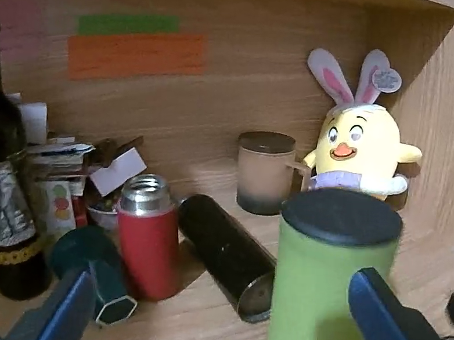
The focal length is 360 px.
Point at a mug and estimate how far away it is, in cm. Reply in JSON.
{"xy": [266, 172], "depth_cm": 52.7}
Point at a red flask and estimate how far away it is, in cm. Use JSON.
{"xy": [150, 246], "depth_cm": 33.6}
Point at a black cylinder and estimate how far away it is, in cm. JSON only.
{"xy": [228, 259], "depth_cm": 35.5}
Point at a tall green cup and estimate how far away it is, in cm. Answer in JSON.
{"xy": [317, 312], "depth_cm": 16.9}
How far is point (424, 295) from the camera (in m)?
0.37
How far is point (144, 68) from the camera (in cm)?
49.5
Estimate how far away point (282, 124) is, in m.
0.61
